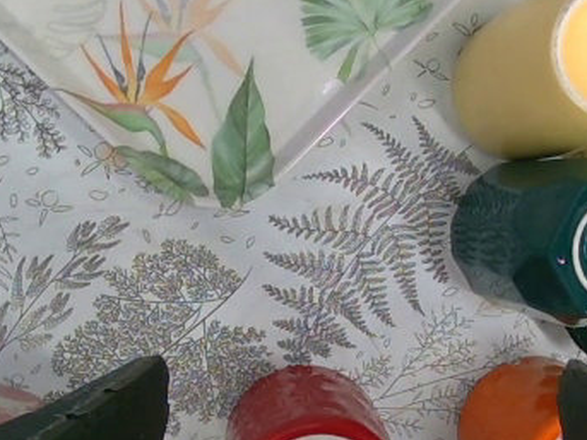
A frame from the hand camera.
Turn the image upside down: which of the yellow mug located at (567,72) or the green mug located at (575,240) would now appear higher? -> The green mug.
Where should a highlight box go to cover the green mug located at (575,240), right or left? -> Right.
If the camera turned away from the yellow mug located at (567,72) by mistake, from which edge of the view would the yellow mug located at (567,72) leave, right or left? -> Right.
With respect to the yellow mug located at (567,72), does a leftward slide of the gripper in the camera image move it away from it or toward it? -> Away from it.
